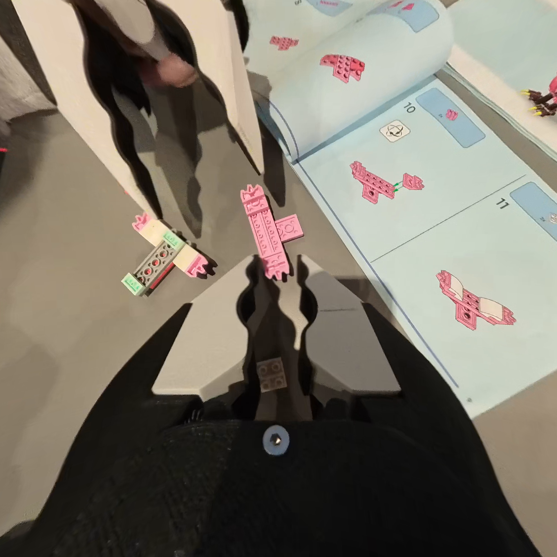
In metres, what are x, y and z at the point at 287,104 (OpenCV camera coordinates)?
(0.006, -0.115, 0.154)

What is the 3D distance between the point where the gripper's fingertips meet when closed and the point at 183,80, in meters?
0.144

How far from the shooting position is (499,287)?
0.448 ft

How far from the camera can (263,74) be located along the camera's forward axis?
20.0 centimetres

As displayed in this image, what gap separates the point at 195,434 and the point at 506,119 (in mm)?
254

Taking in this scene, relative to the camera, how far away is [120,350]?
161 millimetres

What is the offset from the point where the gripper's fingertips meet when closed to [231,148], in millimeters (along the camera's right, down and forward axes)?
(-38, -92, 36)

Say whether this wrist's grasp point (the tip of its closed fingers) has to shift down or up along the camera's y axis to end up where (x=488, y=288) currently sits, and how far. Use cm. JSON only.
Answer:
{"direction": "down", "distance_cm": 1.9}

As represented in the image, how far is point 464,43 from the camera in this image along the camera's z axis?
0.177 metres

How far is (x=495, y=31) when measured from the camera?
0.176m

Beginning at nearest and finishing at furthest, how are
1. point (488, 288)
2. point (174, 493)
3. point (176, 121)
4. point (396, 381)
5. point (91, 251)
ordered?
point (174, 493), point (396, 381), point (488, 288), point (91, 251), point (176, 121)

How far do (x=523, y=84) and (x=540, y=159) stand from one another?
60 mm

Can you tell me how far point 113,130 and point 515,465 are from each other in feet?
0.840

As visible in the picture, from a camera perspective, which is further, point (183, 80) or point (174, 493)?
point (183, 80)

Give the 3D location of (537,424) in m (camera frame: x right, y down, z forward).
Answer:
(0.131, 0.074, 0.119)

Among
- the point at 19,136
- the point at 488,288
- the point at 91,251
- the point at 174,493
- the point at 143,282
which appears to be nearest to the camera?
the point at 174,493

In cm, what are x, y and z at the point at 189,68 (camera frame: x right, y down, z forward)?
(-6.0, -14.2, 15.7)

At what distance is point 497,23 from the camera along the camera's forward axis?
17.7 centimetres

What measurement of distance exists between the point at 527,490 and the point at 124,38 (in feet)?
1.046

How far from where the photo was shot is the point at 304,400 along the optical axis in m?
0.137

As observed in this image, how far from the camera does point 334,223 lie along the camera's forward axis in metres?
0.160

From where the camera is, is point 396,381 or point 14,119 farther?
point 14,119

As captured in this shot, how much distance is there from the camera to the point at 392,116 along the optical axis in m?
0.173

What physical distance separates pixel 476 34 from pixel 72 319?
1.214 feet

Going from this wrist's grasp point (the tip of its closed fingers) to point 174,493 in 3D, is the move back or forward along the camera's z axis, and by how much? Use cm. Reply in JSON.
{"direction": "back", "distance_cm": 11.0}

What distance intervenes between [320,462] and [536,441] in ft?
0.481
